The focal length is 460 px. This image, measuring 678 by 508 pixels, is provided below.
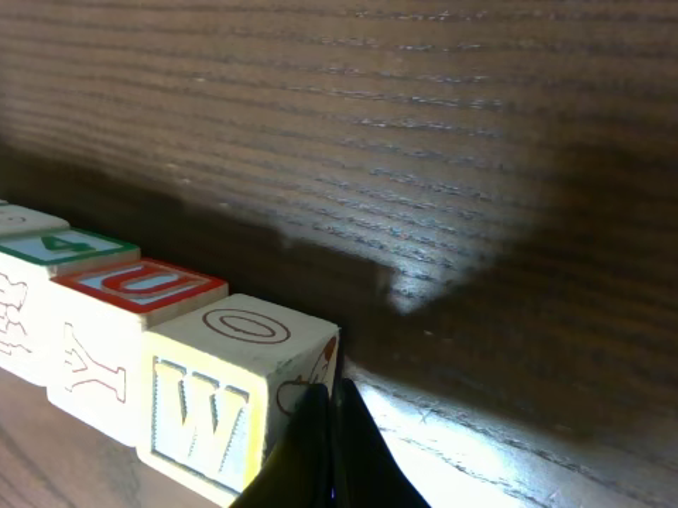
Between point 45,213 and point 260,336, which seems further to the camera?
point 45,213

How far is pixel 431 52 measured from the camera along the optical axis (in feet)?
0.293

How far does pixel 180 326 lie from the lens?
0.093m

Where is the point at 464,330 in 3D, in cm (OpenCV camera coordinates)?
(2.6, 1.6, 9.6)

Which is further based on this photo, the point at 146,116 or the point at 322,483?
the point at 146,116

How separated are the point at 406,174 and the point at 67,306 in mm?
79

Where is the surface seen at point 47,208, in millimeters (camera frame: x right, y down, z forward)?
(-96, -15, 145)

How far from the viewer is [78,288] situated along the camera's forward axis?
9.8 cm

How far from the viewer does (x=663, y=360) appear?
0.083 metres

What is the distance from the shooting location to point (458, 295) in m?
0.095

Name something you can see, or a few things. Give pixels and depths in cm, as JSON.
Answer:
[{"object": "red-topped block", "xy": [139, 288], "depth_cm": 10.3}, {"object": "green-topped block", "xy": [48, 250], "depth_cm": 11.2}]

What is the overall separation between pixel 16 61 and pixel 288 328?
12.7cm

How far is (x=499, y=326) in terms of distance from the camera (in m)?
0.093

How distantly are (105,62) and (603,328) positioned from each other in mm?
138

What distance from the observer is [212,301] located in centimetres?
10.9

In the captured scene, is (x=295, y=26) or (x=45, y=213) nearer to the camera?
(x=295, y=26)

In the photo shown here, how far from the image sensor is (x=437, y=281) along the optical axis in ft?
0.317

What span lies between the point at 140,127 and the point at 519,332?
0.352ft
